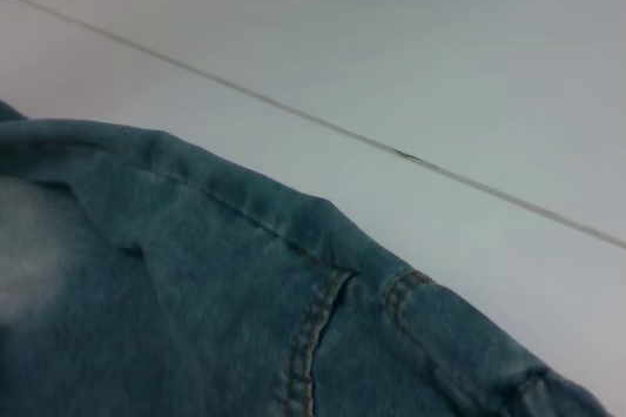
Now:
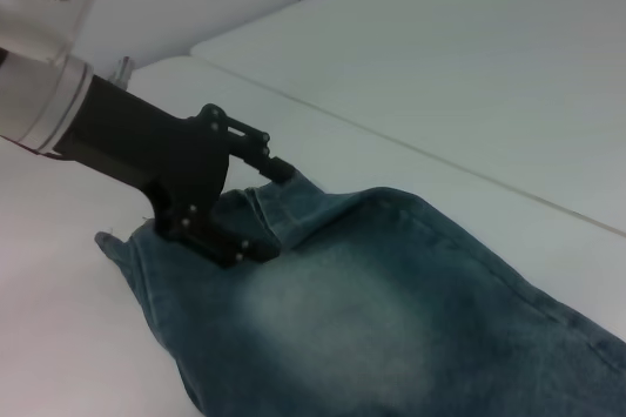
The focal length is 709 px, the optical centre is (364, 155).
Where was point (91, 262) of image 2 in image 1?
out of view
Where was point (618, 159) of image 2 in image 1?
[312, 42]
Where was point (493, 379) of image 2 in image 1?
[138, 272]
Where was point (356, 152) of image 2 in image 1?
[21, 33]
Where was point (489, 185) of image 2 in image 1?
[173, 68]
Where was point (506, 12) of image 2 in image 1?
out of view
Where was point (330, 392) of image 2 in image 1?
out of view
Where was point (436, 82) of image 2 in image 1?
out of view
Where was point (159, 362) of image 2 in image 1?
out of view
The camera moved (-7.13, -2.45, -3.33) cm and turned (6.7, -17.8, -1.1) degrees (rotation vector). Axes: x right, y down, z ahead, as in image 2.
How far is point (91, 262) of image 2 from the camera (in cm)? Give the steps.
Match in image 1: out of view, so can't triangulate
Depth by eye ~ 55.2 cm
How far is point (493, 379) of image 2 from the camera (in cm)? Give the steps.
Match in image 1: (138, 272)
Lens distortion: small
With the camera's turn undone = (138, 272) rotated by (-6.7, 17.8, 1.1) degrees = (360, 350)
Parallax in x = 360 - 493 = -133 px
Pixels from centre = 360 - 364 = -4 px
Depth = (focal length * move right - pixels from centre * move ahead) / parallax = (709 * (-7.13) - (-4) * (-3.33)) / (-133) = (-5055.17 - 13.32) / (-133) = -5068.49 / (-133) = 38.1 cm
